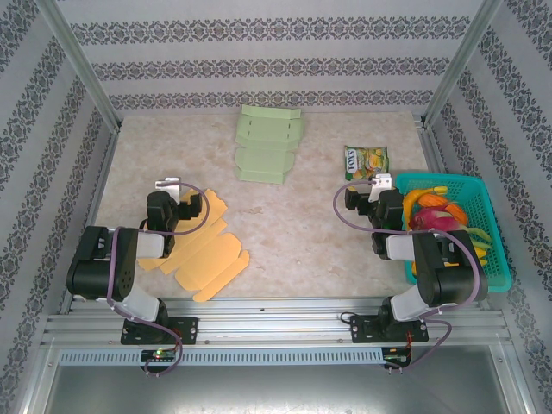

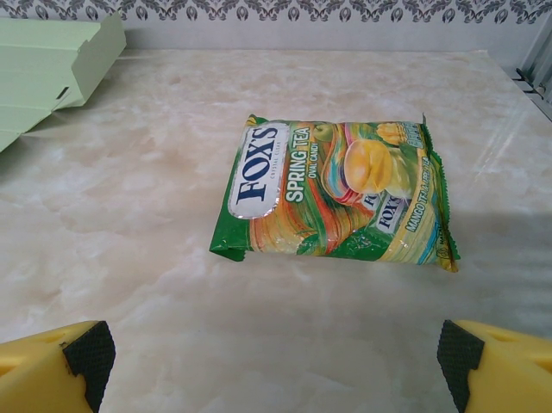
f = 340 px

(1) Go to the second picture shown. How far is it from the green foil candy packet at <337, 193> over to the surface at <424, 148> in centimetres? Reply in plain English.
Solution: The Euclidean distance from the green foil candy packet at <337, 193> to the surface at <424, 148> measures 8cm.
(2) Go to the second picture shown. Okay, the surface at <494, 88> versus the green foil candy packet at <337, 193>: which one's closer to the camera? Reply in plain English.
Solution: Weighing the surface at <494, 88> against the green foil candy packet at <337, 193> for camera distance, the nearer is the green foil candy packet at <337, 193>.
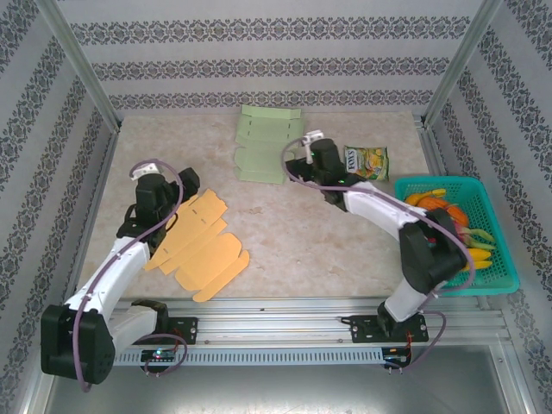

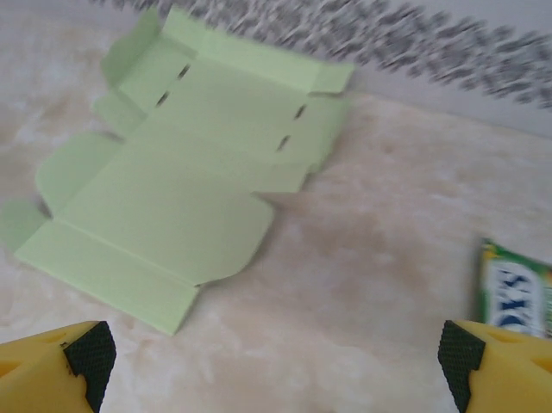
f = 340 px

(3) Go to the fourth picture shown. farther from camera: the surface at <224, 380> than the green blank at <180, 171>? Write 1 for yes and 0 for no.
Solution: 0
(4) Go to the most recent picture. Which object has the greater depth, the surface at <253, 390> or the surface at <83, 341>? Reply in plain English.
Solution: Of the pair the surface at <253, 390> and the surface at <83, 341>, the one farther out is the surface at <253, 390>.
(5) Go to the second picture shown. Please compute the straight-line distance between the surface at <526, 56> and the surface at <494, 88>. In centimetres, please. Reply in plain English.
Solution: The 3D distance between the surface at <526, 56> and the surface at <494, 88> comes to 12cm.
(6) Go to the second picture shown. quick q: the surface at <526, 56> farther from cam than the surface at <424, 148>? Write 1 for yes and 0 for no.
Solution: 1
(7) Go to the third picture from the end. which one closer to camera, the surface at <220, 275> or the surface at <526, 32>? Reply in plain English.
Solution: Between the surface at <220, 275> and the surface at <526, 32>, the one more in the foreground is the surface at <220, 275>.
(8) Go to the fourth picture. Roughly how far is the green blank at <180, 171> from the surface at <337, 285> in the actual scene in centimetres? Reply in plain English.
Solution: Between the green blank at <180, 171> and the surface at <337, 285>, the distance is 18cm.
